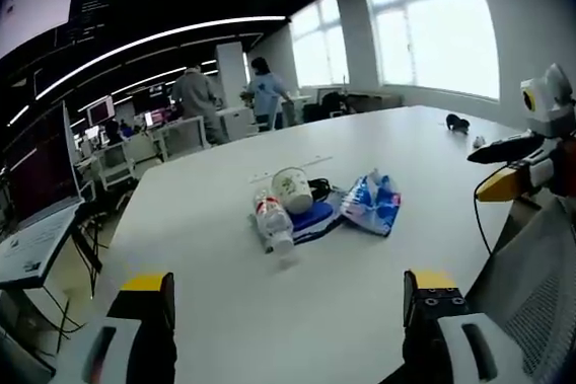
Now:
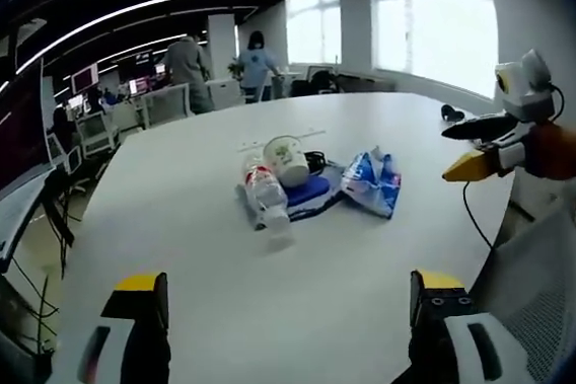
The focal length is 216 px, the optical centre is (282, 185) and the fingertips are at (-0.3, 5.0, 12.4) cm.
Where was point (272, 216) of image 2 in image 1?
[278, 240]
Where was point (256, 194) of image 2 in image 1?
[265, 221]
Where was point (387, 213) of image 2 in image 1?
[385, 231]
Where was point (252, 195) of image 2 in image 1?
[262, 222]
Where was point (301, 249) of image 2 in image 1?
[305, 270]
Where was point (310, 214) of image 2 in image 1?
[314, 236]
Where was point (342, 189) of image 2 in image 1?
[342, 213]
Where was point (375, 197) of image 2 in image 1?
[371, 218]
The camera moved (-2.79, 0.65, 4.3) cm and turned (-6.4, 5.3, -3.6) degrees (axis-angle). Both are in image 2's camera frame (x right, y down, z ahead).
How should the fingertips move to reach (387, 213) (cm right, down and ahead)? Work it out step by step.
Same point in image 1: (385, 231)
Lens distortion: small
Without the rotation = (385, 231) rotated by (6.4, -5.3, 3.6) degrees = (358, 210)
Parallax in x = 358 - 387 = -29 px
Pixels from centre = 358 - 282 = 76 px
Depth = (focal length × move right - pixels from centre × move ahead) / parallax = (216 × (-2.79) - 76 × 4.3) / (-29) = (-602.64 - 326.8) / (-29) = -929.44 / (-29) = 32.0 cm
Right of the camera ≈ 17.2 cm
Down from the camera ≈ 4.5 cm
From the fingertips = (right, down, depth) - fingertips = (17.2, 4.5, 32.0) - (-0.3, 5.0, 12.4) = (17.5, -0.5, 19.6) cm
Between the fingers? no
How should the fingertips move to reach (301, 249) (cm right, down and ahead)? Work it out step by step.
Same point in image 1: (305, 270)
Lens distortion: small
Without the rotation = (305, 270) rotated by (6.4, -5.3, 3.6) degrees = (280, 243)
Parallax in x = 280 - 301 = -21 px
Pixels from centre = 280 - 282 = -2 px
Depth = (focal length × move right - pixels from centre × move ahead) / parallax = (216 × (-2.79) - (-2) × 4.3) / (-21) = (-602.64 - (-8.6)) / (-21) = -594.04 / (-21) = 28.3 cm
Right of the camera ≈ 2.6 cm
Down from the camera ≈ 8.7 cm
From the fingertips = (right, down, depth) - fingertips = (2.6, 8.7, 28.3) - (-0.3, 5.0, 12.4) = (2.9, 3.7, 15.9) cm
Between the fingers? no
